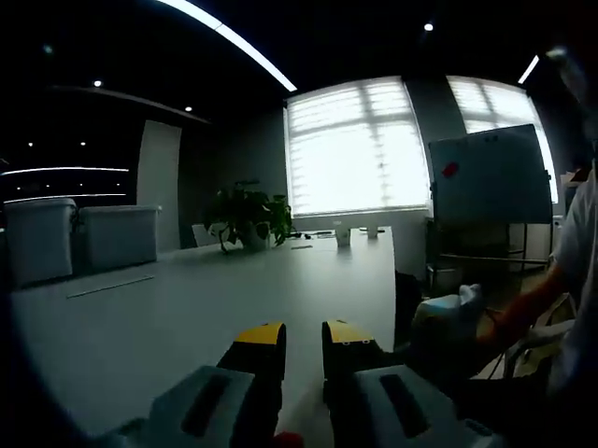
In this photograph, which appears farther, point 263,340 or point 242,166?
point 242,166

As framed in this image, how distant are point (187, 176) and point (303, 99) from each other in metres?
2.250

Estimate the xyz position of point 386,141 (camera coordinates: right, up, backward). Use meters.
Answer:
(0.949, 1.006, -2.024)

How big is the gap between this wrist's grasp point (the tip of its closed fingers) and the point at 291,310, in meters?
0.144

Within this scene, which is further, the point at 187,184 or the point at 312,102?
the point at 187,184

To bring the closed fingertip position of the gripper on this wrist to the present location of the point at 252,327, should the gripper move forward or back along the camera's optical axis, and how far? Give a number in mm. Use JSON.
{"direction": "forward", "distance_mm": 83}

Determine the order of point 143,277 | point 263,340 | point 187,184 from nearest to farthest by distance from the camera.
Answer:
point 263,340, point 143,277, point 187,184

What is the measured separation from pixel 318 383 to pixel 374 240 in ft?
2.603

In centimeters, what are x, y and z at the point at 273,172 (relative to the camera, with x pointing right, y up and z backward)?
(-44.3, 75.5, -262.1)

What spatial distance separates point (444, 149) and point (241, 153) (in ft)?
9.092

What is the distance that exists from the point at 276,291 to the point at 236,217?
567 millimetres

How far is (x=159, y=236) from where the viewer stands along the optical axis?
2276mm

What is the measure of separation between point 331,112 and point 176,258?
2.450 meters

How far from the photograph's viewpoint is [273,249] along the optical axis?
838 mm

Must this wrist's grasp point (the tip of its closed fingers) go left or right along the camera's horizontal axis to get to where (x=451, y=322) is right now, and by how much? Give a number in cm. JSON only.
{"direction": "right", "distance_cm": 14.7}

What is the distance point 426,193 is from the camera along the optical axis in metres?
1.860

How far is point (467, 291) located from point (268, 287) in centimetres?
32.1

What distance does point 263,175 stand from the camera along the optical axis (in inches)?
106.18

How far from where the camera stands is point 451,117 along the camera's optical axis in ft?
5.234

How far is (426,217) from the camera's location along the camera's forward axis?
178.9cm

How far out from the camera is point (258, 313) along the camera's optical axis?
0.804 ft

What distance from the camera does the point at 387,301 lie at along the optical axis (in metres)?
0.240

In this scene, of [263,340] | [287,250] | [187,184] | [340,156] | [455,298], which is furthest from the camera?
[187,184]

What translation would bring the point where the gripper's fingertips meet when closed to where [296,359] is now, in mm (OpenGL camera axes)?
(-5, -65, -20)

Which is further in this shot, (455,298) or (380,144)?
(380,144)

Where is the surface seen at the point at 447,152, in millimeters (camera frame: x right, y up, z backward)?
(954, 502, -1007)

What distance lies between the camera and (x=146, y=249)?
0.631 meters
